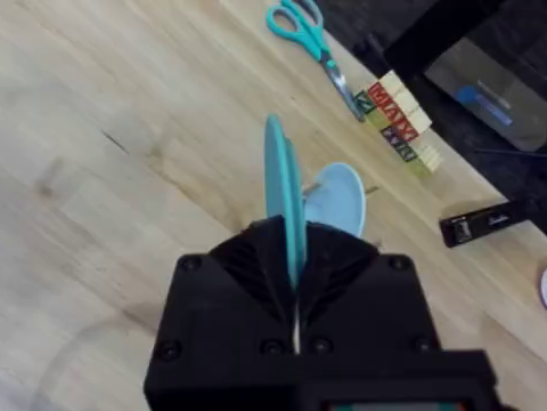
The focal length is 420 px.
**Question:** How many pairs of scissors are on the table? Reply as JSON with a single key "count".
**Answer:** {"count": 1}

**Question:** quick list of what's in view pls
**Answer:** A black and teal gripper, a pale blue round item, teal-handled scissors, lettered blocks and a small black object on a wooden table.

**Question:** For this image, determine the depth of the spot at (284,199). In inches, please.
**Answer:** It's roughly 7.1 inches from the lens.

**Question:** What is the true 3D distance from the spot at (284,199) to the surface at (425,17), in inches?
**Answer:** Roughly 57.5 inches in a straight line.

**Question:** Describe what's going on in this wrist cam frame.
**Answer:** A black gripper with teal fingers points out over a light wooden tabletop. Beyond it are a pale blue round item, a group of lettered blocks, scissors and a small black object near the table edge. The area past the edge is dark, with some clear plastic visible.

